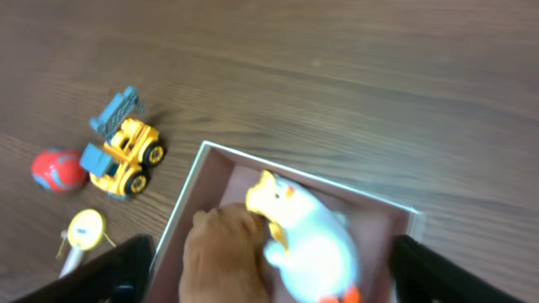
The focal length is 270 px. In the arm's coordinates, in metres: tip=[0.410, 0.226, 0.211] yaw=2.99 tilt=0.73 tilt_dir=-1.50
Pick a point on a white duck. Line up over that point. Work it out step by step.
White duck: at (312, 251)
Going straight down, the gripper lands at: (300, 237)
Offset right in the picture: about 0.010 m
Offset up in the picture: about -0.011 m
Picture right, in the arm's axes = (cos(yaw), sin(yaw)) = (cos(2.99), sin(2.99)) = (-0.989, 0.151)
Picture up, in the arm's axes = (-sin(yaw), cos(yaw)) = (-0.151, -0.989)
Move = offset right * picture right + offset up * picture up = 0.010 * (-0.989, 0.151) + (-0.011) * (-0.151, -0.989) = (-0.008, 0.012) m
Target = tip + move = (0.410, 0.226) + (-0.008, 0.012) = (0.402, 0.238) m
Length of the move = sqrt((-0.008)^2 + 0.012^2) = 0.014 m
Lined up to begin with (within 0.02 m)? 0.014 < 0.02, so yes
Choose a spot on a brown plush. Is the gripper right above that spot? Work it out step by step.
Brown plush: at (223, 259)
Going straight down, the gripper lands at: (300, 237)
Offset right in the picture: about -0.066 m
Offset up in the picture: about -0.019 m
Picture right, in the arm's axes = (cos(yaw), sin(yaw)) = (cos(2.99), sin(2.99)) = (-0.989, 0.151)
Picture up, in the arm's axes = (-sin(yaw), cos(yaw)) = (-0.151, -0.989)
Move = offset right * picture right + offset up * picture up = -0.066 * (-0.989, 0.151) + (-0.019) * (-0.151, -0.989) = (0.068, 0.009) m
Target = tip + move = (0.410, 0.226) + (0.068, 0.009) = (0.478, 0.235) m
Length of the move = sqrt(0.068^2 + 0.009^2) = 0.069 m
Lined up (within 0.02 m)? 0.069 >= 0.02, so no
